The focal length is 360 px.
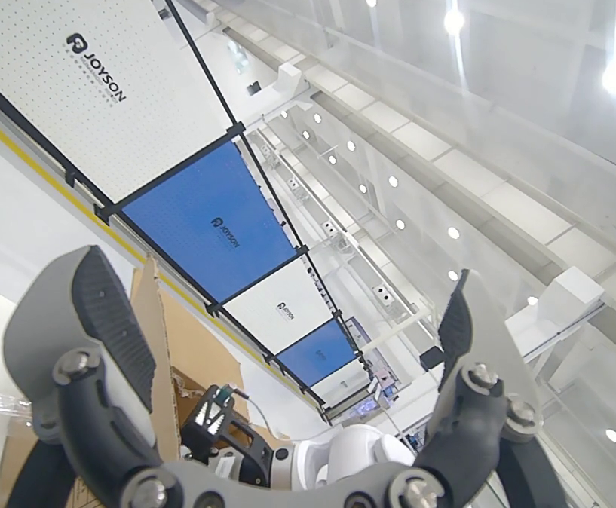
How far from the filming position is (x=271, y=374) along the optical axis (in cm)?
461.1

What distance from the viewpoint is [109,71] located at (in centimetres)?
194.6

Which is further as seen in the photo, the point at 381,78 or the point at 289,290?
the point at 381,78

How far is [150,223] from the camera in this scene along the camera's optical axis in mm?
2680

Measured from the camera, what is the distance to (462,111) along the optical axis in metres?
9.573

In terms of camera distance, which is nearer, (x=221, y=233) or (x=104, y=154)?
(x=104, y=154)

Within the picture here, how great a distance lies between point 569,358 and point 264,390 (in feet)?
27.381

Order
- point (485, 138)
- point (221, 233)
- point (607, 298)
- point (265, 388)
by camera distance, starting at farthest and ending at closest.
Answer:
point (485, 138) → point (607, 298) → point (265, 388) → point (221, 233)

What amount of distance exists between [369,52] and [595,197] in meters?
7.076

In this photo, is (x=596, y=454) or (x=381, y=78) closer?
(x=596, y=454)

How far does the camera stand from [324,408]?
6.633 metres

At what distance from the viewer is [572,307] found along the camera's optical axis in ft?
24.027

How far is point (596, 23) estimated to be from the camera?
20.398 ft

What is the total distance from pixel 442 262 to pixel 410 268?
0.920m

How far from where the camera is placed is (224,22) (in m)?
12.309

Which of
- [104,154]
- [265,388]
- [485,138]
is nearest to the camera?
[104,154]

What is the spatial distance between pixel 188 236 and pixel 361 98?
33.727ft

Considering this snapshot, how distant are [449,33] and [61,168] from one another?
30.823 ft

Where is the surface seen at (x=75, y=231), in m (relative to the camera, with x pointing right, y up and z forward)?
(-1.338, 0.129, 1.969)

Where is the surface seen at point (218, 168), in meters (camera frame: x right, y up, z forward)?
(-0.671, 0.644, 2.670)

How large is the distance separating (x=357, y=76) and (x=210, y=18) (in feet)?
18.747

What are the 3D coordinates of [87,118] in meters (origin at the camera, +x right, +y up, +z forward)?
(-1.317, 0.810, 2.037)

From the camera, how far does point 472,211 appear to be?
9.785m
